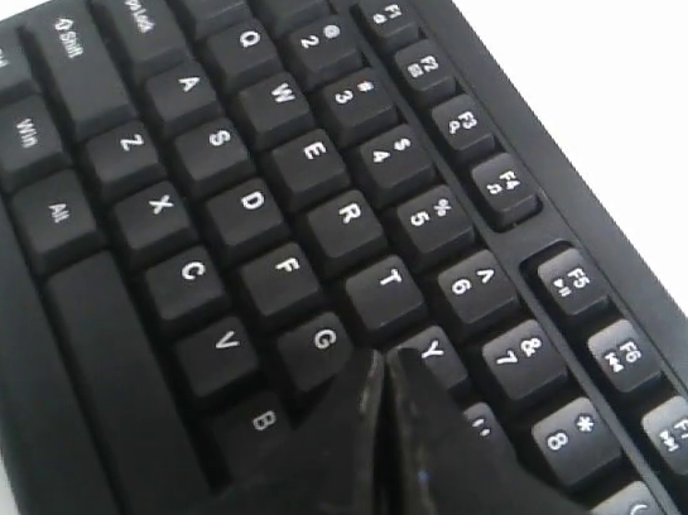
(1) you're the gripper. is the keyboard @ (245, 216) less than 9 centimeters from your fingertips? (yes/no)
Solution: yes
